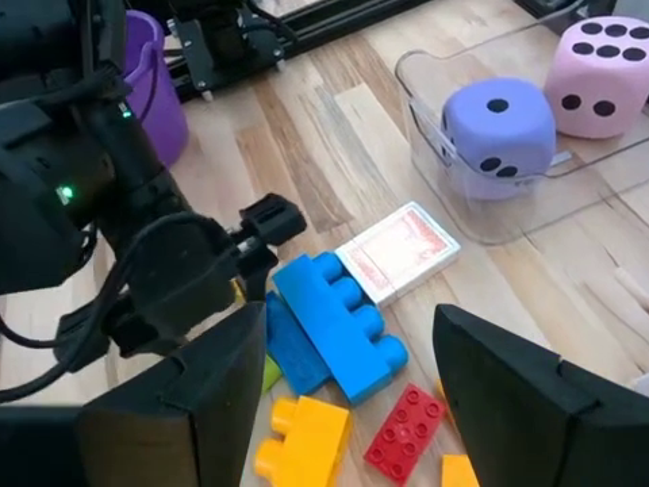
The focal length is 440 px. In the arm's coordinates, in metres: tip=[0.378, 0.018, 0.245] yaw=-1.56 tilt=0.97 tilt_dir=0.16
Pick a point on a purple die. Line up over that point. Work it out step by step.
Purple die: at (496, 114)
Spot straight below the gripper: (399, 462)
Offset right in the picture ≈ 0.111 m
Offset up in the picture ≈ 0.246 m
Picture right, in the arm's axes = (cos(yaw), sin(yaw)) = (cos(-1.56), sin(-1.56)) = (0.011, -1.000)
Picture up, in the arm's axes = (-sin(yaw), cos(yaw)) = (1.000, 0.011)
Move = offset right × picture right + offset up × picture up = 0.111 × (0.011, -1.000) + 0.246 × (1.000, 0.011) = (0.247, -0.108) m
New position = tip + move = (0.378, 0.018) + (0.247, -0.108) = (0.625, -0.090) m
Length of the move = √(0.247² + (-0.108)²) = 0.270 m
Already lined up (within 0.02 m)? 0.270 ≥ 0.02, so no
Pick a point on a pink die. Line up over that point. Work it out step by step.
Pink die: at (609, 60)
Spot straight below the gripper: (399, 462)
Offset right in the picture ≈ 0.213 m
Offset up in the picture ≈ 0.291 m
Picture right, in the arm's axes = (cos(yaw), sin(yaw)) = (cos(-1.56), sin(-1.56)) = (0.011, -1.000)
Picture up, in the arm's axes = (-sin(yaw), cos(yaw)) = (1.000, 0.011)
Move = offset right × picture right + offset up × picture up = 0.213 × (0.011, -1.000) + 0.291 × (1.000, 0.011) = (0.293, -0.210) m
New position = tip + move = (0.378, 0.018) + (0.293, -0.210) = (0.671, -0.192) m
Length of the move = √(0.293² + (-0.210)²) = 0.360 m
Already lined up (within 0.02 m)? 0.360 ≥ 0.02, so no
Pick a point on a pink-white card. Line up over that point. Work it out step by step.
Pink-white card: at (404, 248)
Spot straight below the gripper: (399, 462)
Offset right in the picture ≈ 0.024 m
Offset up in the picture ≈ 0.170 m
Picture right, in the arm's axes = (cos(yaw), sin(yaw)) = (cos(-1.56), sin(-1.56)) = (0.011, -1.000)
Picture up, in the arm's axes = (-sin(yaw), cos(yaw)) = (1.000, 0.011)
Move = offset right × picture right + offset up × picture up = 0.024 × (0.011, -1.000) + 0.170 × (1.000, 0.011) = (0.170, -0.022) m
New position = tip + move = (0.378, 0.018) + (0.170, -0.022) = (0.548, -0.004) m
Length of the move = √(0.170² + (-0.022)²) = 0.171 m
Already lined up (within 0.02 m)? 0.171 ≥ 0.02, so no
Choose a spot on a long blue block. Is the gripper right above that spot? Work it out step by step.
Long blue block: at (365, 356)
Spot straight below the gripper: (399, 462)
Offset right in the picture ≈ -0.016 m
Offset up in the picture ≈ 0.071 m
Picture right, in the arm's axes = (cos(yaw), sin(yaw)) = (cos(-1.56), sin(-1.56)) = (0.011, -1.000)
Picture up, in the arm's axes = (-sin(yaw), cos(yaw)) = (1.000, 0.011)
Move = offset right × picture right + offset up × picture up = -0.016 × (0.011, -1.000) + 0.071 × (1.000, 0.011) = (0.071, 0.017) m
New position = tip + move = (0.378, 0.018) + (0.071, 0.017) = (0.449, 0.035) m
Length of the move = √(0.071² + 0.017²) = 0.073 m
Lined up (within 0.02 m)? 0.073 ≥ 0.02, so no
